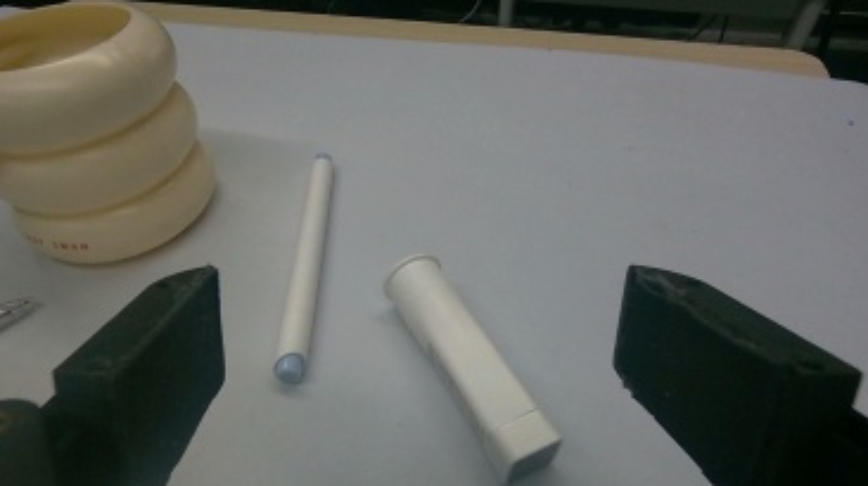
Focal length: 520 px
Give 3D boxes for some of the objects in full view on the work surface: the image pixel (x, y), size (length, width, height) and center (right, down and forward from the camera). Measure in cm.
- white rectangular tube: [508, 423]; [8.5, 2.1, 2.4]; [0.9, 4.3, 18.4] cm

